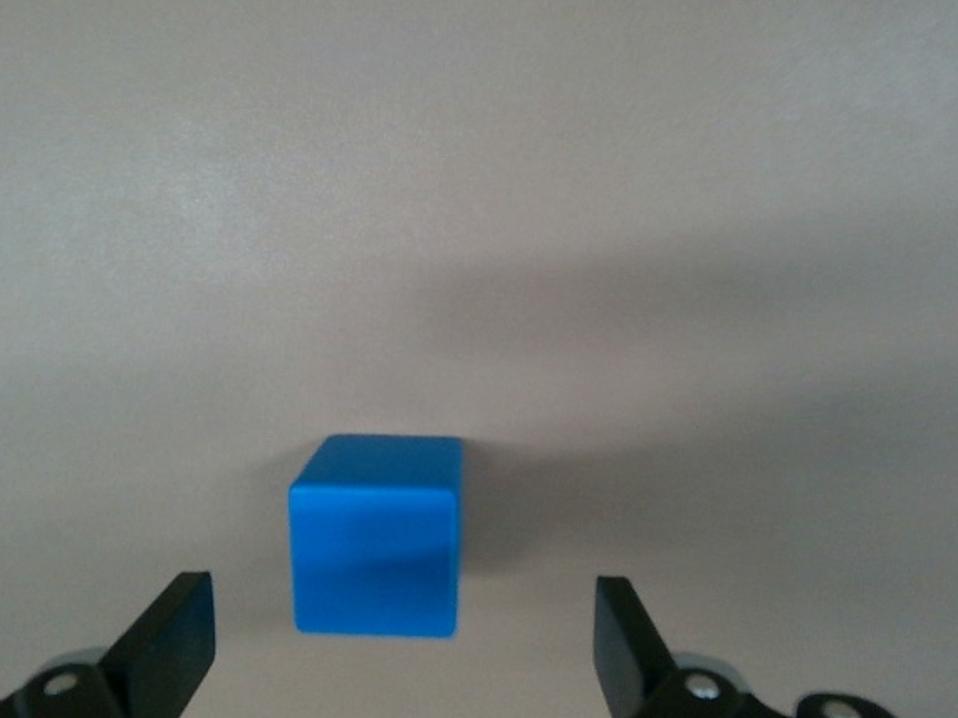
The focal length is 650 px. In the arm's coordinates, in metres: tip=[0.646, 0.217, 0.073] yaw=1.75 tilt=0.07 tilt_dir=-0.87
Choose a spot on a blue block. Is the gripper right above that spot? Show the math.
Blue block: pixel (378, 532)
Where the gripper would land: (421, 547)
Error right in the picture ~ -0.012 m
Error up in the picture ~ 0.005 m
Picture right, in the arm's axes = (cos(yaw), sin(yaw)) = (cos(1.75), sin(1.75)) = (-0.178, 0.984)
Picture up, in the arm's axes = (-sin(yaw), cos(yaw)) = (-0.984, -0.178)
Move = error right * picture right + error up * picture up = -0.012 * (-0.178, 0.984) + 0.005 * (-0.984, -0.178) = (-0.003, -0.013) m
New position = tip + move = (0.646, 0.217) + (-0.003, -0.013) = (0.643, 0.204) m
Distance to move = sqrt((-0.003)**2 + (-0.013)**2) = 0.013 m
Lined up (within 0.02 m)? 0.013 < 0.02, so yes
